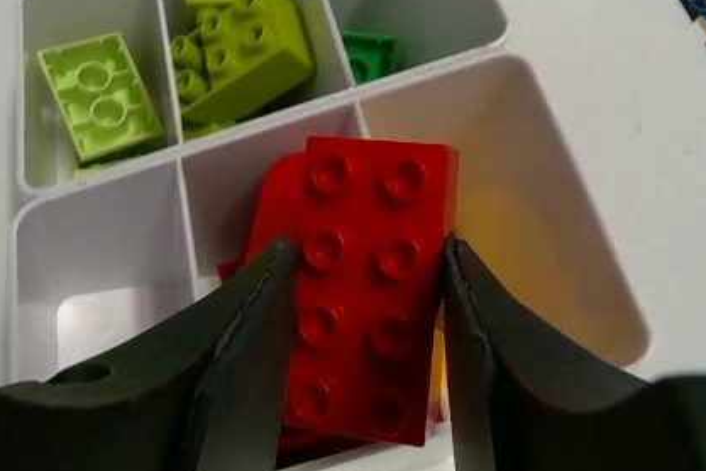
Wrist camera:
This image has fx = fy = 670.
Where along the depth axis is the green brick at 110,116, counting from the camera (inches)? 10.1 inches
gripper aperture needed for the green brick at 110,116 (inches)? 1.3 inches
